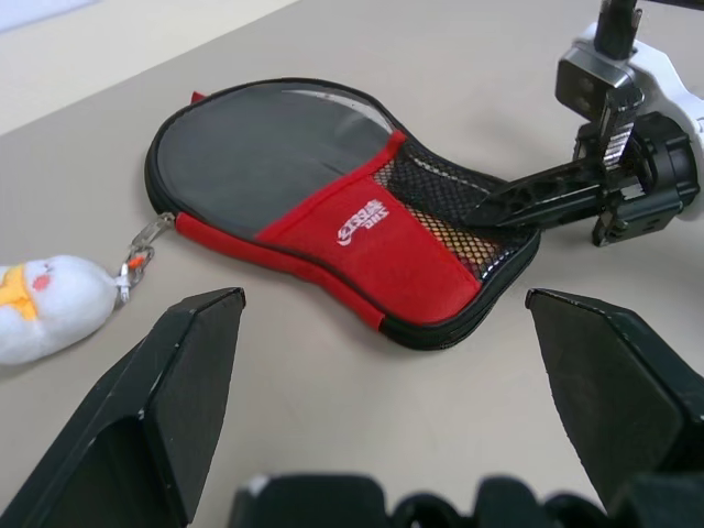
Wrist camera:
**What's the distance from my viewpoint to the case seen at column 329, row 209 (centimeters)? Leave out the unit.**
27.3

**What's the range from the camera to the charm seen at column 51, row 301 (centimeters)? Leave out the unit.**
19.8

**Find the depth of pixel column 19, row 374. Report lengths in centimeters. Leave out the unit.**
21.4

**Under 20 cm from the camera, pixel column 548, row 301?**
Yep

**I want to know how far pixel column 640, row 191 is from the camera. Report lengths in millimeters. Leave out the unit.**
211

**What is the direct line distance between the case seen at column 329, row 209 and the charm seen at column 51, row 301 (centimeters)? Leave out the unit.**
15.5

